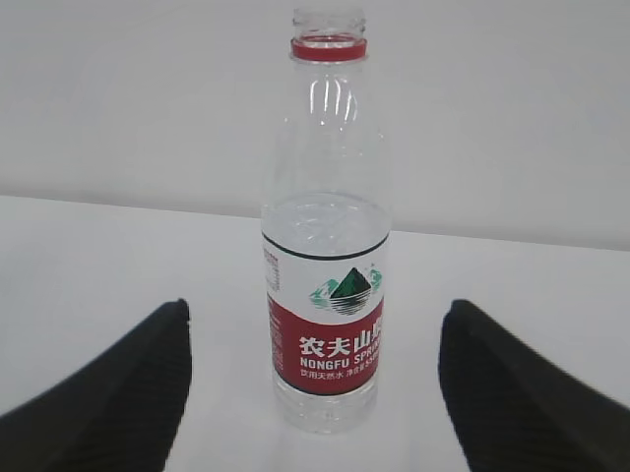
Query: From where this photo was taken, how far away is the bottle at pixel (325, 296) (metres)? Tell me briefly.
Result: Roughly 0.228 m from the viewpoint.
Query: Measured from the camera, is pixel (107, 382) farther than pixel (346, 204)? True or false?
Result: false
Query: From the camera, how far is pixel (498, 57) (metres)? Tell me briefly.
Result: Maybe 0.404 m.
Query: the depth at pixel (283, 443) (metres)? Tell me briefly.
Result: It's about 0.279 m away.
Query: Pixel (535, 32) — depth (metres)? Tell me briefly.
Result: Roughly 0.390 m from the viewpoint.
